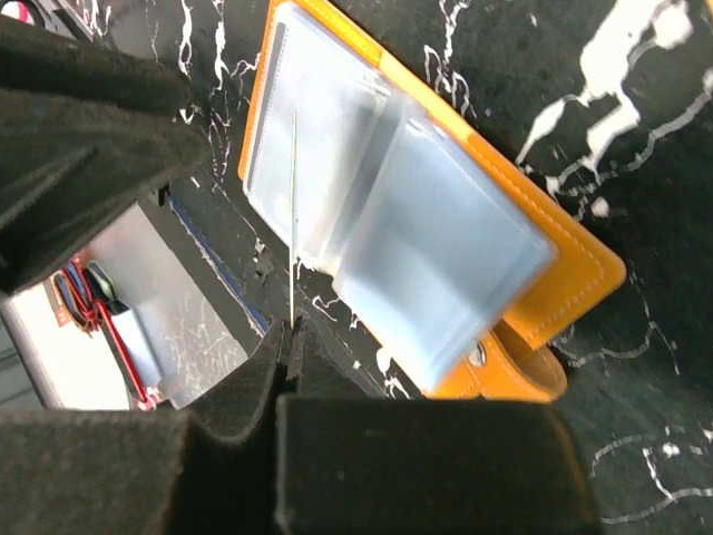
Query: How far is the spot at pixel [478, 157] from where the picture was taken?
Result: 14.7 cm.
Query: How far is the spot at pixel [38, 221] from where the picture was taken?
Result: 14.1 cm.
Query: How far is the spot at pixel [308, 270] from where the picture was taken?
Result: 25.3 cm.
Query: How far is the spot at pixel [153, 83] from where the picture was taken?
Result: 15.6 cm.
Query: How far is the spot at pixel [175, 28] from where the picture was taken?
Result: 26.1 cm.
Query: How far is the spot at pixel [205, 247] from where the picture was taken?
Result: 34.9 cm.
